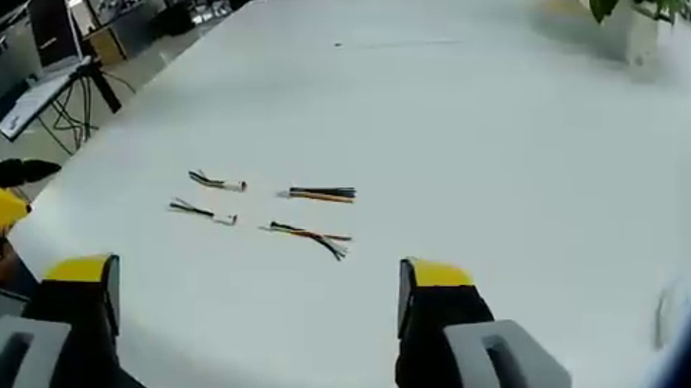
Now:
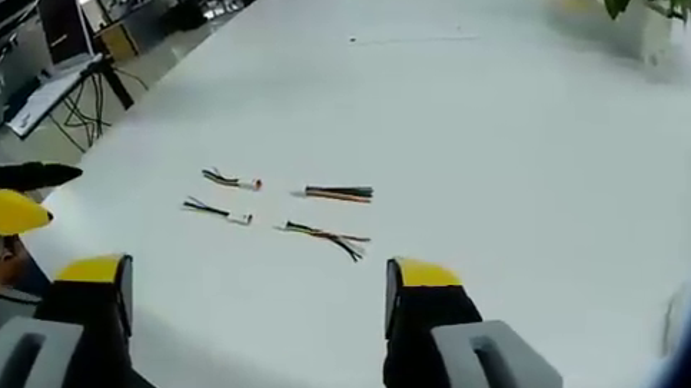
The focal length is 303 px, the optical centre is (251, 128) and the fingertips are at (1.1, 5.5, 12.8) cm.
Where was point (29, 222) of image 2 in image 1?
[9, 216]
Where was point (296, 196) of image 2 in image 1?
[281, 197]
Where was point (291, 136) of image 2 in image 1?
[276, 139]
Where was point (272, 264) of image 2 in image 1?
[256, 263]
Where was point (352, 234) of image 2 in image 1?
[335, 233]
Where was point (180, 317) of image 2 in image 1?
[166, 316]
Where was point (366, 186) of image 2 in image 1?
[349, 187]
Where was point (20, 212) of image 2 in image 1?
[1, 207]
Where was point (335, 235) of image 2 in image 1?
[318, 235]
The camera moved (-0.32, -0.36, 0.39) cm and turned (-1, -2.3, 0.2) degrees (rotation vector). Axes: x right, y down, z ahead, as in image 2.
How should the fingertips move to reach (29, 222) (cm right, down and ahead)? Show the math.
Match in image 1: (9, 216)
Lens distortion: too large to triangulate
Depth ~ 14.6 cm
Right of the camera ~ -14.0 cm
Down from the camera ~ 5.9 cm
Offset = (right, down, depth) - fingertips = (-14.0, 5.9, 14.6) - (1.1, 5.5, 12.8) = (-15.1, 0.4, 1.8) cm
Between the fingers? no
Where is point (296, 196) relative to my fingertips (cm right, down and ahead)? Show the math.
Match in image 1: (281, 197)
Lens distortion: small
Corrected for the turn = (281, 197) rotated by (1, 2.3, -0.2) degrees = (293, 192)
Disparity in y = 192 - 196 = -4 px, too small to triangulate
Depth ~ 30.0 cm
Right of the camera ~ 4.6 cm
Down from the camera ~ 6.9 cm
Offset = (right, down, depth) - fingertips = (4.6, 6.9, 30.0) - (1.1, 5.5, 12.8) = (3.5, 1.4, 17.2) cm
Between the fingers? no
